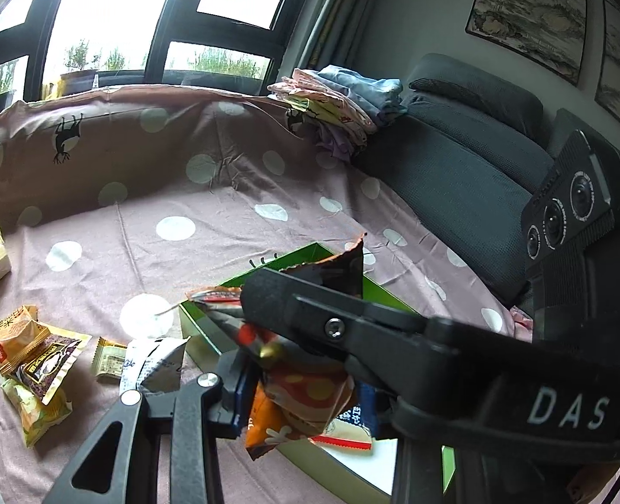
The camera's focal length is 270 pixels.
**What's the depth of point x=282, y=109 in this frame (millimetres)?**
About 656 millimetres.

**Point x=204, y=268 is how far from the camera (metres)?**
Looks like 0.349 metres.

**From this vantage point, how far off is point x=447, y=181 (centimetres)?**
The depth is 69.6 centimetres.

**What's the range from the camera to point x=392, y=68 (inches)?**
It's 41.3 inches away.

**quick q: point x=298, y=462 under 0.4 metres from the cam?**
Yes

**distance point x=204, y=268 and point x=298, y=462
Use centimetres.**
Close to 27.3 centimetres.

